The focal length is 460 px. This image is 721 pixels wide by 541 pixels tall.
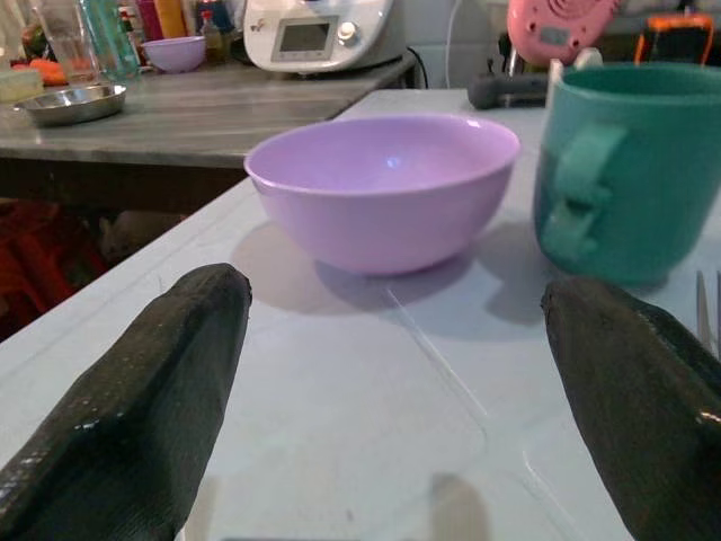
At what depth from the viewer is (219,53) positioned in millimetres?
1107

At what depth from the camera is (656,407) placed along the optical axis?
6.4cm

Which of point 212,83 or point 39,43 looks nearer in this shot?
point 212,83

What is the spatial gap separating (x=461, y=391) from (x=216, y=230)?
216 millimetres

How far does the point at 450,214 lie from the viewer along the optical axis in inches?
7.84

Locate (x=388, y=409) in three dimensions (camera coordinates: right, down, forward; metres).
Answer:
(0.011, 0.054, 0.172)

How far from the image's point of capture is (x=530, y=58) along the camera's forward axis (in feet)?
1.946

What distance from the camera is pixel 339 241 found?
208 mm

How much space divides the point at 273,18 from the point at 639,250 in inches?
32.60

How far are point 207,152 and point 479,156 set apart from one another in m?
0.324

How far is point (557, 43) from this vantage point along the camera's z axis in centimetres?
57.6

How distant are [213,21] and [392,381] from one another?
3.718 ft

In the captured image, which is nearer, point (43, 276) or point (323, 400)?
point (323, 400)

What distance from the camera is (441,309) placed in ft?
0.732

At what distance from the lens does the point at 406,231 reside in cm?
20.0

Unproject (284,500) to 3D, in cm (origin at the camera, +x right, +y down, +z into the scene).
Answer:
(-2.4, 7.4, 14.3)

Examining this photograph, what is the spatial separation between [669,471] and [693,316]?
176mm

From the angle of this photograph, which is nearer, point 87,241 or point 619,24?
point 619,24

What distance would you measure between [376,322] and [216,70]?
0.986 m

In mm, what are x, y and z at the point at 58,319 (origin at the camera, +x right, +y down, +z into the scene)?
(-160, 29, 241)

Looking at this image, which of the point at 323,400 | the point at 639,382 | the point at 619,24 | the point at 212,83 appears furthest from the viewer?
the point at 212,83

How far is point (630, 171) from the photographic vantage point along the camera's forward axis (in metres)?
0.175

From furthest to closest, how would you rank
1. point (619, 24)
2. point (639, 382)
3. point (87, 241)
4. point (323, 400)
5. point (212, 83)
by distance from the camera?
point (87, 241), point (212, 83), point (619, 24), point (323, 400), point (639, 382)
